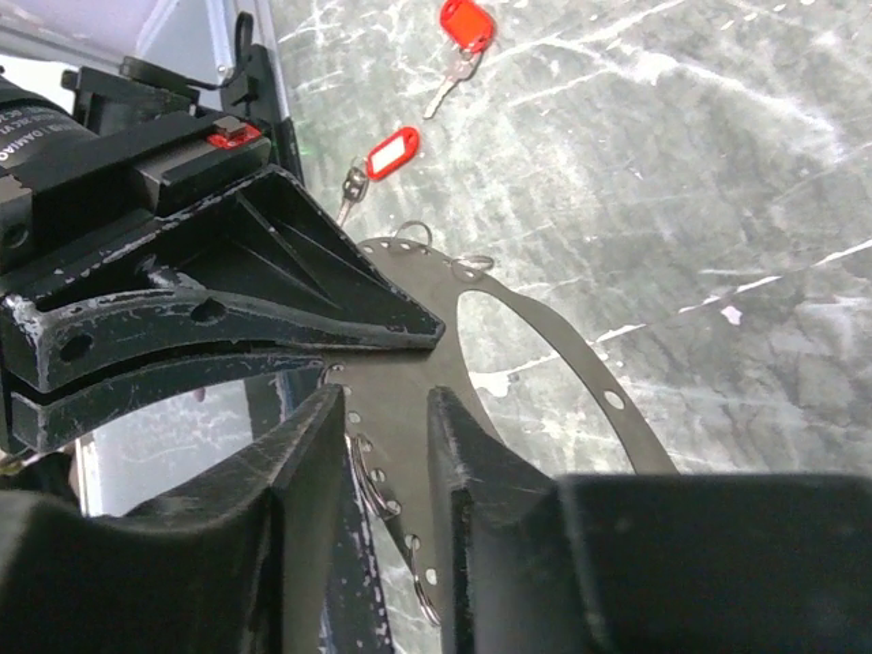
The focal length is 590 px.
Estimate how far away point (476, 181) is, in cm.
34.7
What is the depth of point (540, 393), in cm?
31.1
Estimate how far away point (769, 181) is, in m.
0.241
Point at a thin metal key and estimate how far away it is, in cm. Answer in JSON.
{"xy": [463, 67], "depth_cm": 35.6}
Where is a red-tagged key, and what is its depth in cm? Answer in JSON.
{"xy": [395, 150], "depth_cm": 38.9}
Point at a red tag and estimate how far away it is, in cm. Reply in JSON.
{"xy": [468, 30], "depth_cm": 35.0}
